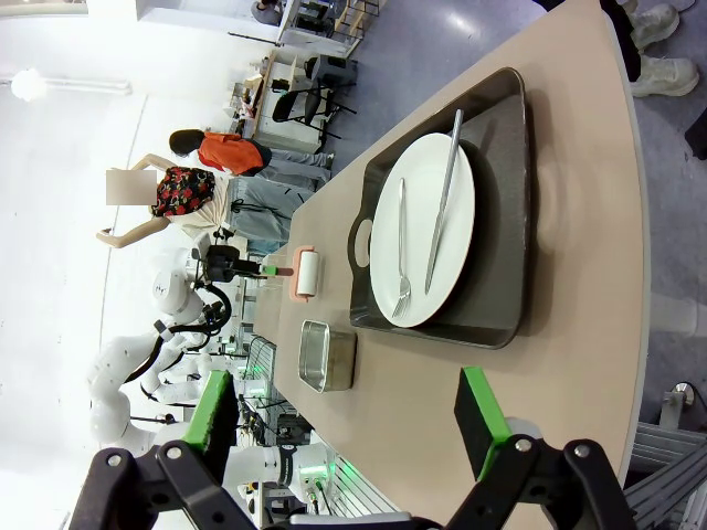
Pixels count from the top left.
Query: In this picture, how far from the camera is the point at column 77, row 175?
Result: about 406.5 cm
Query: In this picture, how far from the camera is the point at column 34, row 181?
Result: about 380.5 cm
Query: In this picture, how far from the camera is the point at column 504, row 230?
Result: about 38.7 cm
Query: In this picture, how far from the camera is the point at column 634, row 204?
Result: about 24.8 cm
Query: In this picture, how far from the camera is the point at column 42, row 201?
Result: about 384.6 cm
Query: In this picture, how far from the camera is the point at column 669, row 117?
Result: about 87.1 cm
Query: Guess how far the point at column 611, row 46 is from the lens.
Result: about 26.6 cm
